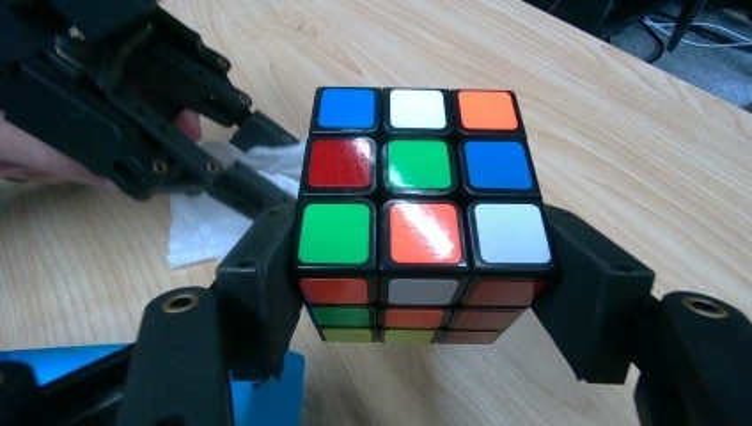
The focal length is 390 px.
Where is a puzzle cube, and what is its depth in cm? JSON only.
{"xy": [423, 208], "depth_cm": 7.7}
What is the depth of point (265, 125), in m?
0.201
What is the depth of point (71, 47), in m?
0.139
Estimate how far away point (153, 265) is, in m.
0.199
